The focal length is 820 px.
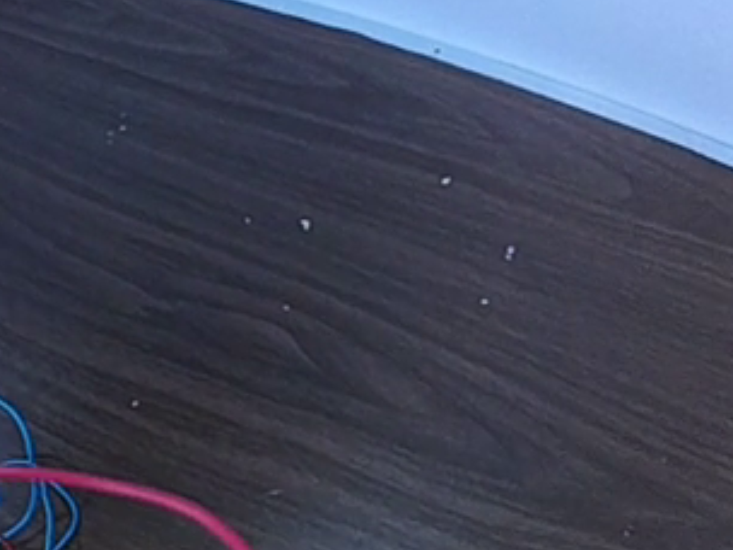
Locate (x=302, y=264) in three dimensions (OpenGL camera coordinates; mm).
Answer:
(-34, 6, -434)

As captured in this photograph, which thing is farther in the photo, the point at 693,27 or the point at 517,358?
the point at 693,27

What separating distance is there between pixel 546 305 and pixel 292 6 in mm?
285

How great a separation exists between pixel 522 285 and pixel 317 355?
11.7 centimetres

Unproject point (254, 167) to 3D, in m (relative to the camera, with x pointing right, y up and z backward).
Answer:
(-0.065, 0.062, -0.470)

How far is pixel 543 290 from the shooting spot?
43.2 centimetres

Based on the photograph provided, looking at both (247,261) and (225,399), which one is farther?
(247,261)

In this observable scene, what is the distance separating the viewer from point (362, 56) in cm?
52.8

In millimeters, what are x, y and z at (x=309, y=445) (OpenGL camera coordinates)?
(-26, -80, -378)

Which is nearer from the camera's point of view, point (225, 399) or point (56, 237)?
point (225, 399)

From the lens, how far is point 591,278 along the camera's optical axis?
1.439 feet

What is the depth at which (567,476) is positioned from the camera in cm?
37.4

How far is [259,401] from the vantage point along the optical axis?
38.9 cm

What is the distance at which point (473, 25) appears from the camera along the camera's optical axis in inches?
21.17

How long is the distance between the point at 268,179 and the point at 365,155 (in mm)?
59

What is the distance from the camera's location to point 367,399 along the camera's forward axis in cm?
39.2

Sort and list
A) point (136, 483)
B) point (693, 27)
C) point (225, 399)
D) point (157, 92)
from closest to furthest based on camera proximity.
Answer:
point (136, 483), point (225, 399), point (693, 27), point (157, 92)

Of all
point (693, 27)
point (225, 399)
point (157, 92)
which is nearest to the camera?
point (225, 399)

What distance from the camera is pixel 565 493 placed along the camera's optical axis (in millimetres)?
370

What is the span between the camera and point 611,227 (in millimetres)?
458

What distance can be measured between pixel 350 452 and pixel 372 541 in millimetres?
44

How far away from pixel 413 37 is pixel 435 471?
12.02 inches

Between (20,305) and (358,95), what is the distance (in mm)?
242
